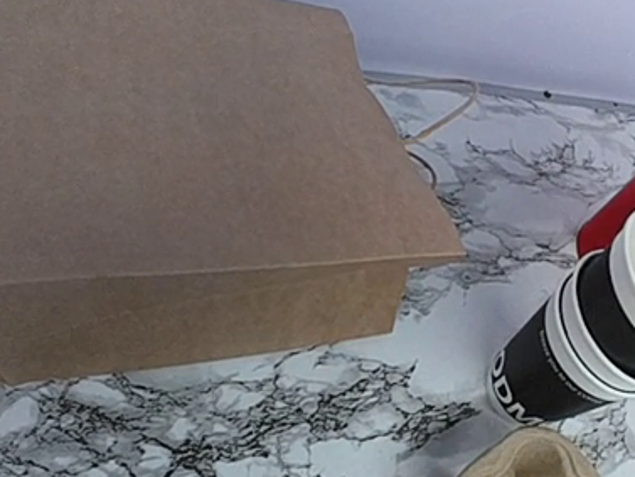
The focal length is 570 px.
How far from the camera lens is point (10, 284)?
0.709 ft

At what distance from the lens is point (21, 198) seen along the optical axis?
9.60 inches

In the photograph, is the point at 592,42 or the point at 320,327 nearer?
the point at 320,327

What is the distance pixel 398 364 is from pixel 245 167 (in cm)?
17.8

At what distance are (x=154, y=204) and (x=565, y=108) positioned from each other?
1.735ft

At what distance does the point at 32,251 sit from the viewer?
22.8cm

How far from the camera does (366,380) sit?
369 mm

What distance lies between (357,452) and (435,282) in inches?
5.87

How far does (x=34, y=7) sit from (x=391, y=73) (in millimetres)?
358

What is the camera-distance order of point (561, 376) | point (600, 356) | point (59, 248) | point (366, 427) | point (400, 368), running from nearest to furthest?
point (59, 248), point (600, 356), point (561, 376), point (366, 427), point (400, 368)

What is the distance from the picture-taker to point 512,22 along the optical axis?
1.773 feet

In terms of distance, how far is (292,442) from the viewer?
334mm

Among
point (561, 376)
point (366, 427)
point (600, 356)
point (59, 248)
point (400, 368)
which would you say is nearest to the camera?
point (59, 248)

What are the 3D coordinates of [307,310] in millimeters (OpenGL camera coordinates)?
(-6, -42, -331)

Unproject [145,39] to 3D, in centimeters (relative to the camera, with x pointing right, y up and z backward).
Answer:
(-11.2, 12.6, -33.9)

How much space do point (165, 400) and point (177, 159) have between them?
145mm

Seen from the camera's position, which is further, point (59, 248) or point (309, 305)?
point (309, 305)

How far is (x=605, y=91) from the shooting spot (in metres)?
0.669

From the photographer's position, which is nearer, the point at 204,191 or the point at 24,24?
the point at 204,191

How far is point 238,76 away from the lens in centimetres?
33.8

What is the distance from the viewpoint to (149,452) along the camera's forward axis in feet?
1.008

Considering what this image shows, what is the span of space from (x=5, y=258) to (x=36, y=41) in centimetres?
16.0

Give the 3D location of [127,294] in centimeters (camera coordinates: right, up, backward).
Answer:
(-8.6, -2.5, -24.7)
